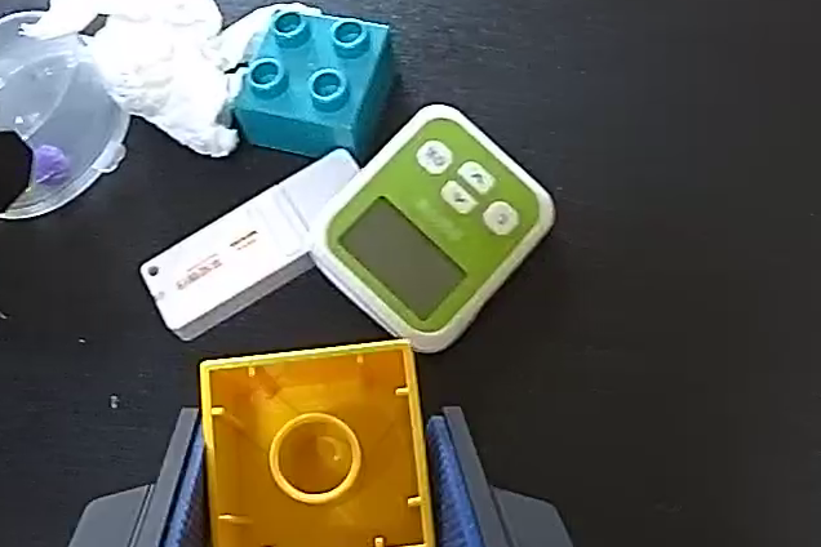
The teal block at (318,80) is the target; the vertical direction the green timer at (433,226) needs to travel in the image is up.
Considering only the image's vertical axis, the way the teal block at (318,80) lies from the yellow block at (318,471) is up.
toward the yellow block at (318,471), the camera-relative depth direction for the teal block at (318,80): closer
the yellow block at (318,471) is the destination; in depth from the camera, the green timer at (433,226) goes closer
